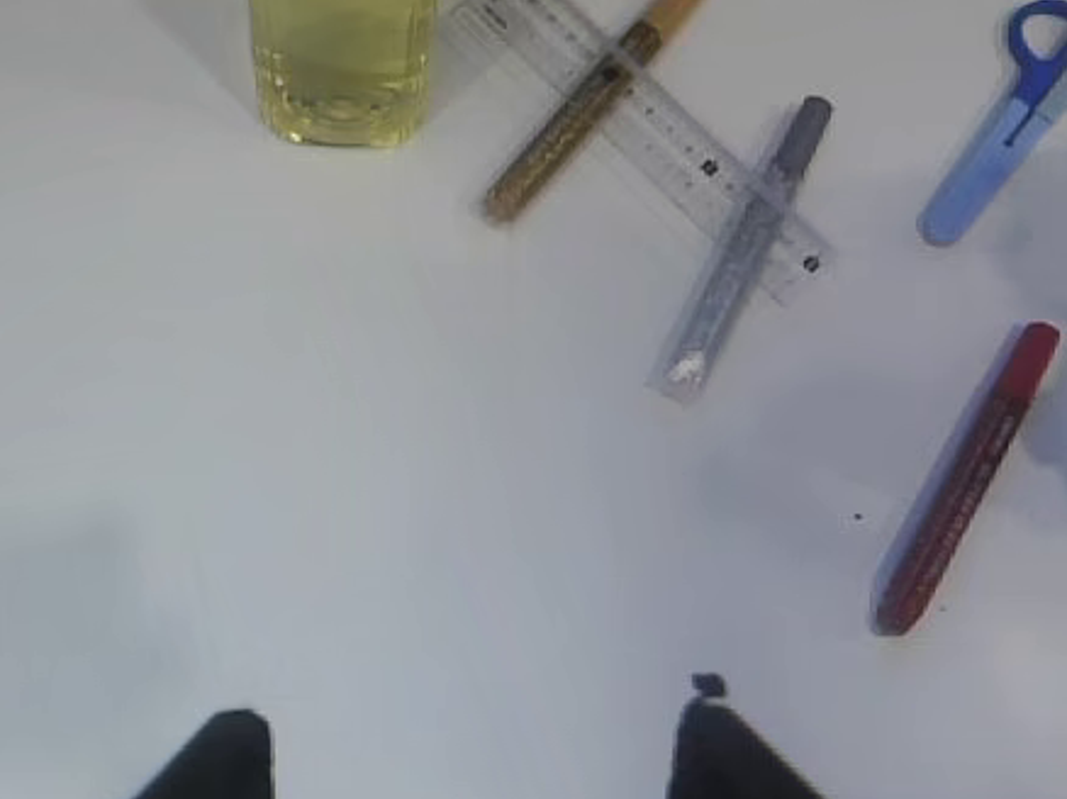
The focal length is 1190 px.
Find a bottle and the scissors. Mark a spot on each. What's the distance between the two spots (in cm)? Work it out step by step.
Bottle: pixel (342, 1), depth ≈ 35.7 cm
Scissors: pixel (1051, 88), depth ≈ 46.3 cm
Gap in the image plane ≈ 26.2 cm
Depth gap = 46.3 − 35.7 = 10.6 cm
Distance = √(gap in the image plane² + depth gap²) = √(26.2² + 10.6²) = 28.3 cm
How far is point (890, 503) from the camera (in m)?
0.416
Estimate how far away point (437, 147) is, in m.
0.436
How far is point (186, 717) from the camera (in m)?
0.375
